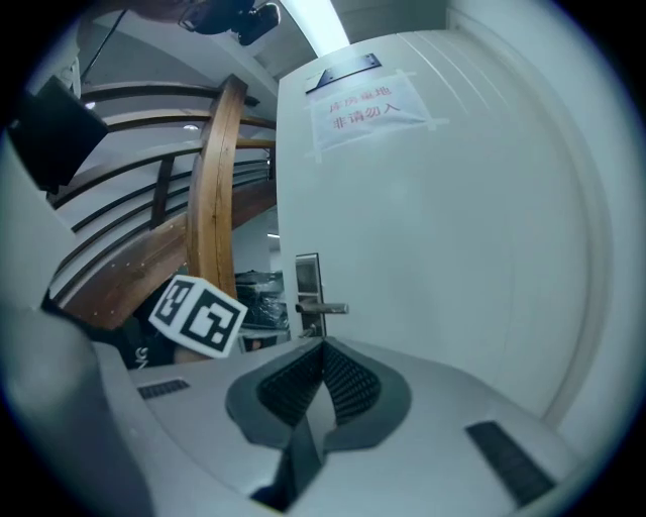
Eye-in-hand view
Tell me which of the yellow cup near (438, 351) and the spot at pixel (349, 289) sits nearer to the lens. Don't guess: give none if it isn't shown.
none
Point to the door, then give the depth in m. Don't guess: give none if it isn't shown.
(404, 242), 0.284 m
